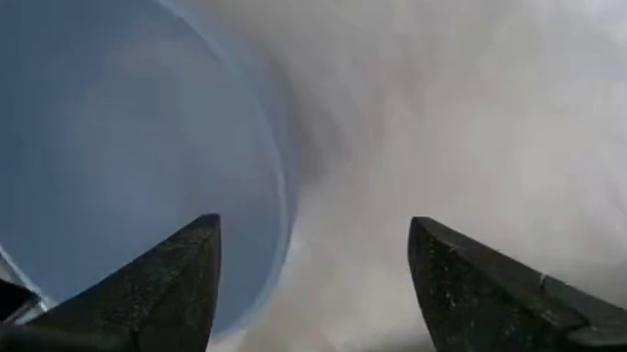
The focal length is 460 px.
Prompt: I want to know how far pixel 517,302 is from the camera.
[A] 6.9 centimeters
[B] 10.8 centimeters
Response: A

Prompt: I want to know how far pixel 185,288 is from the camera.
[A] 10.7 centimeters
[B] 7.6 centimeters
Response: B

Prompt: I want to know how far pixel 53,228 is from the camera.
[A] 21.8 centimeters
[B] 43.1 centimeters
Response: A

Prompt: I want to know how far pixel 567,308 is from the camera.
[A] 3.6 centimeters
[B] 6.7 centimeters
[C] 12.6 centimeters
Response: B

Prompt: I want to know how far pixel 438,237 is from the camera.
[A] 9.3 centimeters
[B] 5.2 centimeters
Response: A

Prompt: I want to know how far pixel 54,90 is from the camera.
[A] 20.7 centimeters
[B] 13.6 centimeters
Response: A

